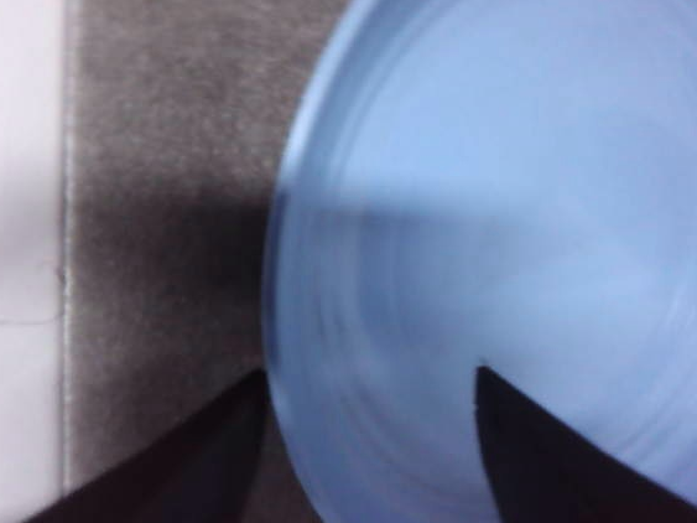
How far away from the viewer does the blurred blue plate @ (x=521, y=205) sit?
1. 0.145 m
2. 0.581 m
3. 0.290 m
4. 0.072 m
1
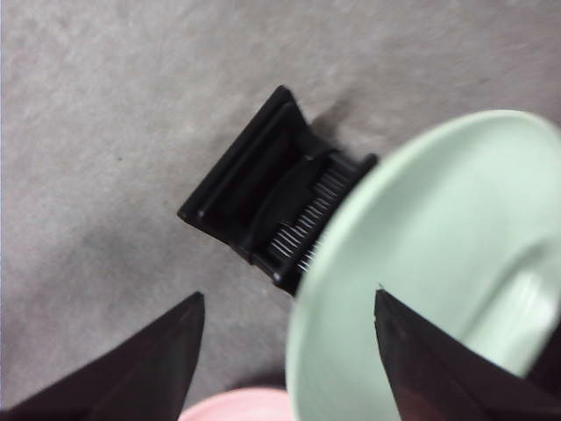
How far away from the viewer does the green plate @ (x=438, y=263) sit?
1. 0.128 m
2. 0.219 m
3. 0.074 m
2
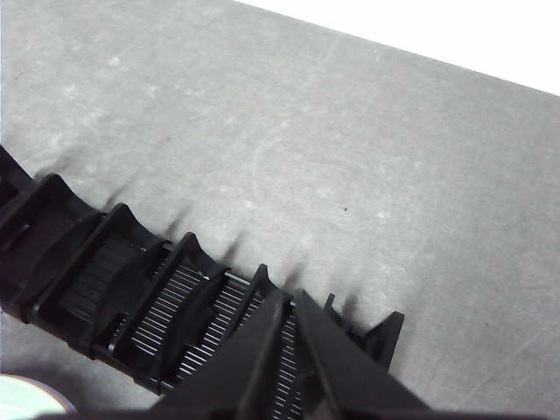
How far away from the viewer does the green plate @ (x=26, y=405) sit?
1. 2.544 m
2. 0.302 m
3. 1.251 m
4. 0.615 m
2
